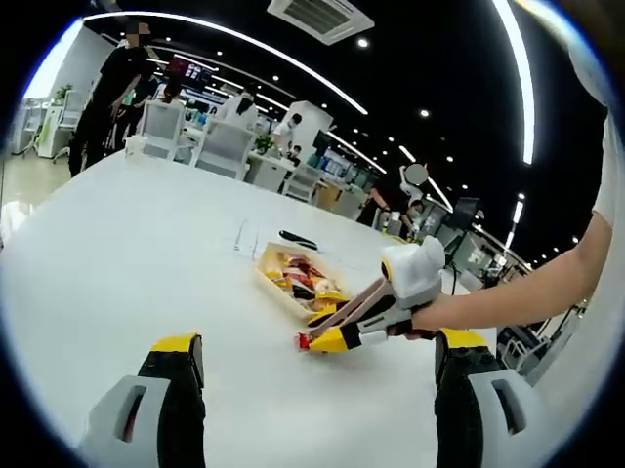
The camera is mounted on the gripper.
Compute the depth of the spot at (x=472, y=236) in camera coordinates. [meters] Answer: In camera coordinates, the spot at (x=472, y=236) has a depth of 4.73 m.
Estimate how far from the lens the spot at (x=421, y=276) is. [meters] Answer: Along the camera's viewing axis, the spot at (x=421, y=276) is 0.21 m out.
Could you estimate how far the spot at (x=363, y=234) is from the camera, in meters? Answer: From the viewpoint of this photo, the spot at (x=363, y=234) is 1.17 m away.
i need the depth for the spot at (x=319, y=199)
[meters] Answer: In camera coordinates, the spot at (x=319, y=199) has a depth of 4.52 m.
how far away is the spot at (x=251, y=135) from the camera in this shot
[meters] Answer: Seen from the camera, the spot at (x=251, y=135) lies at a depth of 1.48 m.
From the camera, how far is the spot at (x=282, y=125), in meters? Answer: The spot at (x=282, y=125) sits 3.47 m from the camera.
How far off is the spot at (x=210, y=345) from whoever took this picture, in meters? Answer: The spot at (x=210, y=345) lies at roughly 0.19 m from the camera.
